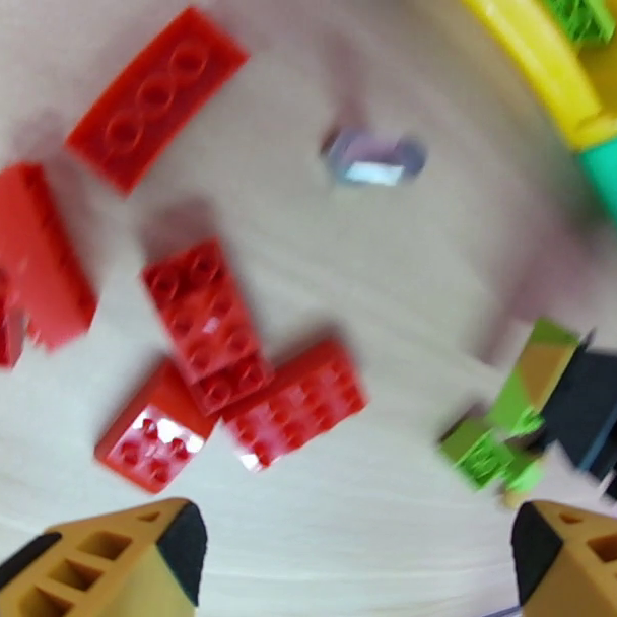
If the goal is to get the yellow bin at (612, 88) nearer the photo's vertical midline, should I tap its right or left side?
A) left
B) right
B
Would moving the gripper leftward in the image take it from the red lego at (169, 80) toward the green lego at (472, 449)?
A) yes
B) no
B
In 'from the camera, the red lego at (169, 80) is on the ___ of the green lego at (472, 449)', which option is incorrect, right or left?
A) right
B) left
A
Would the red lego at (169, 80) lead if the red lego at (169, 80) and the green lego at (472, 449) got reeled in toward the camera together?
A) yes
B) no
A
